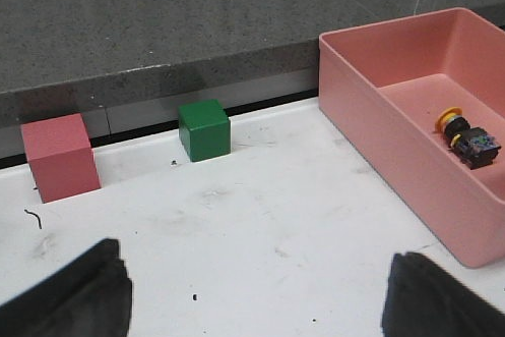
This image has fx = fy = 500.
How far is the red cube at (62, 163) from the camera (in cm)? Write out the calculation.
Actual size ≈ 8.1 cm
Endpoints: (51, 119), (70, 195)
Apparent size = √((70 − 51)² + (195 − 119)²) = 78 px
Distance from the camera = focal length × actual size / apparent size = 500 × 8.1 / 78 = 51.9 cm
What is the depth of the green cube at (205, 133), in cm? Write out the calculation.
Actual size ≈ 6.4 cm
Endpoints: (199, 102), (210, 157)
Apparent size = √((210 − 199)² + (157 − 102)²) = 56 px
Distance from the camera = focal length × actual size / apparent size = 500 × 6.4 / 56 = 57.1 cm
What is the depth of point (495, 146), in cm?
57.3
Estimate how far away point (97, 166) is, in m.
0.560
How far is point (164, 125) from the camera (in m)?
0.609
